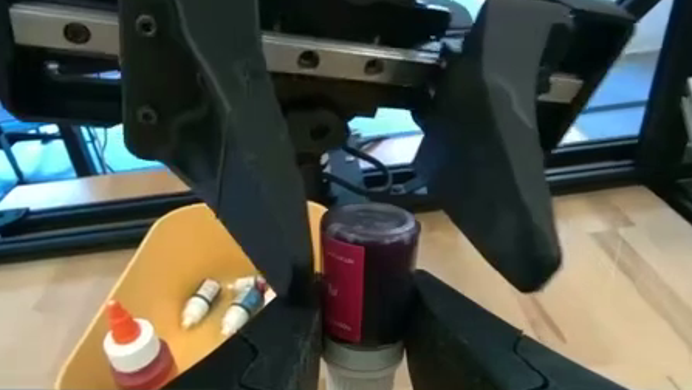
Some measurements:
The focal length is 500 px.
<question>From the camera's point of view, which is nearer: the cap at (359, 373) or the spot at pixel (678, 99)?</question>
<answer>The cap at (359, 373)</answer>
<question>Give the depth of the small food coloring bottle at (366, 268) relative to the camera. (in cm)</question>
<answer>8.5 cm</answer>
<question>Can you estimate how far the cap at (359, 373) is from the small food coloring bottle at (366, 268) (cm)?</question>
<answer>2.1 cm</answer>
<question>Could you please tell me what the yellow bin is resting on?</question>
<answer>The yellow bin is resting on a light wooden tabletop.</answer>
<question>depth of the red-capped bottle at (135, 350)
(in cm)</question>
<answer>26.0 cm</answer>
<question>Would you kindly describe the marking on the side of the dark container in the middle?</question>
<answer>It has a reddish-pink label with lighter lettering on it.</answer>
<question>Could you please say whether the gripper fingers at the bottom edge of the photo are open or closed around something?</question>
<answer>The fingers at the bottom edge are closed around a dark container.</answer>
